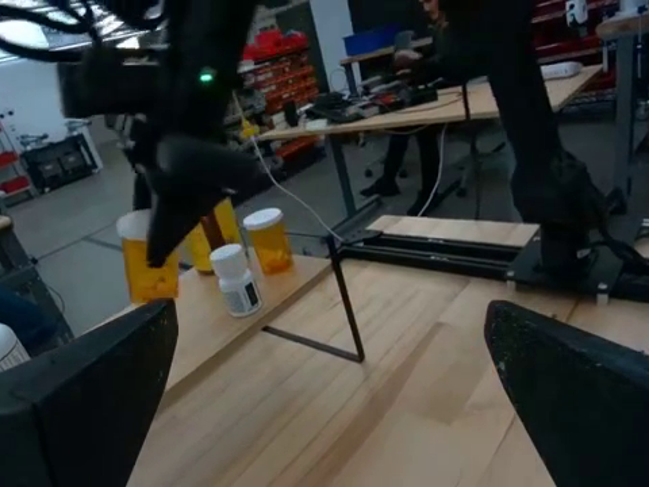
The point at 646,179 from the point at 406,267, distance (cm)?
187.3 cm

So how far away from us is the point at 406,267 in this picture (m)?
0.765 m

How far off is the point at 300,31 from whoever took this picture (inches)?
200.5 in

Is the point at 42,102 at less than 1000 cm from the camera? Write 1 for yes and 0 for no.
1

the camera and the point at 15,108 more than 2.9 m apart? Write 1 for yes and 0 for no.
1

